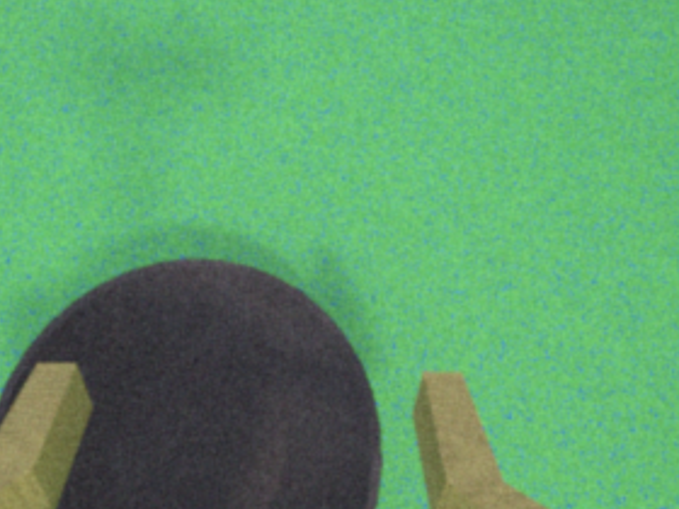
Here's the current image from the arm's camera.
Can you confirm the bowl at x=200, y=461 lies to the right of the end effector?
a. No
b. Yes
a
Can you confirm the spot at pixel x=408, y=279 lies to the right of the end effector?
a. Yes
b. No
a
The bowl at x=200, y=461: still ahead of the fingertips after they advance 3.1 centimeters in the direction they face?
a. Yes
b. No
b
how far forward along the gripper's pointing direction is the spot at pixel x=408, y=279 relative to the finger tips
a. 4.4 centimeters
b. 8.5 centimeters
b
